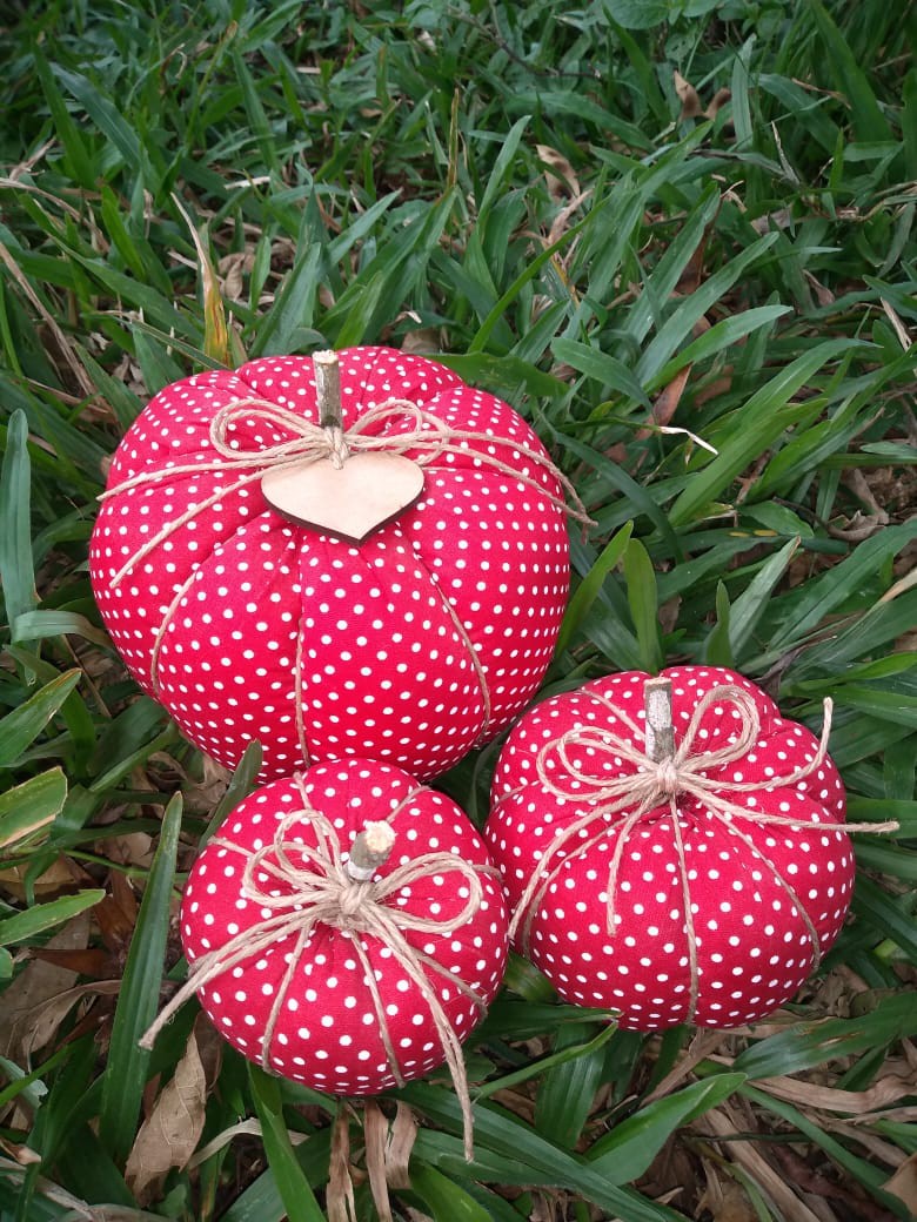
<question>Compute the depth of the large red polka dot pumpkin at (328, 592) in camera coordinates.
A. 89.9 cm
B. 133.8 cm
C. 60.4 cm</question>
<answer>C. 60.4 cm</answer>
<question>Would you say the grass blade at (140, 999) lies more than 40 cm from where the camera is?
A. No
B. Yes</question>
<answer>B. Yes</answer>
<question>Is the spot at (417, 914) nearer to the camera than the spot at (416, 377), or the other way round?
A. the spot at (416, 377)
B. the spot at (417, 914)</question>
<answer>B. the spot at (417, 914)</answer>
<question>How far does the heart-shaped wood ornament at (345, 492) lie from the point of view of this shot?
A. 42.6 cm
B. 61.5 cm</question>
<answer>B. 61.5 cm</answer>
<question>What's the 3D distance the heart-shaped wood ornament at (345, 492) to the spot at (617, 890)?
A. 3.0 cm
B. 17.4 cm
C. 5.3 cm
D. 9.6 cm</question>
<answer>B. 17.4 cm</answer>
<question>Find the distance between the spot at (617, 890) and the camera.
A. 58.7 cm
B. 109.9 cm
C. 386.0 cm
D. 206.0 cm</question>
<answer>A. 58.7 cm</answer>
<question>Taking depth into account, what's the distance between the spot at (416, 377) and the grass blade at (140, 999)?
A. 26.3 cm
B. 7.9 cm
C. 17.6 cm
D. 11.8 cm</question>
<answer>A. 26.3 cm</answer>
